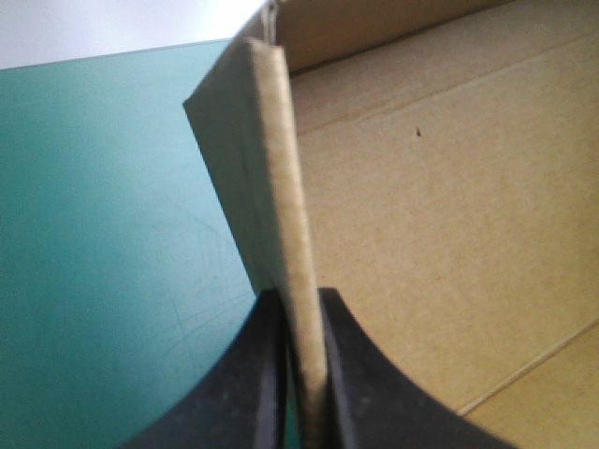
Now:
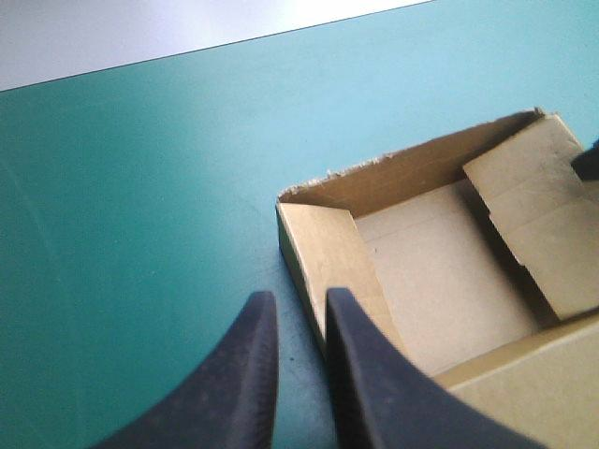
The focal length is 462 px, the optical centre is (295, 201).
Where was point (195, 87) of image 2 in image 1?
[114, 95]
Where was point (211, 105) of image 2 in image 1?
[136, 116]
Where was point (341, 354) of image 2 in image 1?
on the gripper
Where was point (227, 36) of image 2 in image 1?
[150, 40]
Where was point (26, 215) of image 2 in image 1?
out of view
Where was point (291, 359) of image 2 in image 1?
hidden
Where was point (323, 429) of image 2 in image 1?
out of view
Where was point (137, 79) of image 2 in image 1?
[41, 84]
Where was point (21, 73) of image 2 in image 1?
out of view
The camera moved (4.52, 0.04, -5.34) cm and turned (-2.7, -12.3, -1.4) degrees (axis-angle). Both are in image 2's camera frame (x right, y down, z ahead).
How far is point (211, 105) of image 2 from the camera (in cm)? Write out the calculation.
Same point in image 1: (136, 116)
Lens distortion: small
Corrected for the turn = (136, 116) rotated by (2.7, 12.3, 1.4) degrees = (242, 95)
Shift in x = 242 - 211 = 31 px
Pixels from centre = 242 - 295 = -53 px
Depth = (focal length * move right - pixels from centre * move ahead) / shift = (462 * 4.52 - (-53) * (-5.34)) / 31 = (2088.24 - 283.02) / 31 = 1805.22 / 31 = 58.2 cm
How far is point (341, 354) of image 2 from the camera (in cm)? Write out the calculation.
Same point in image 1: it moves with the camera, so can't triangulate
Estimated depth ≈ 9.0 cm
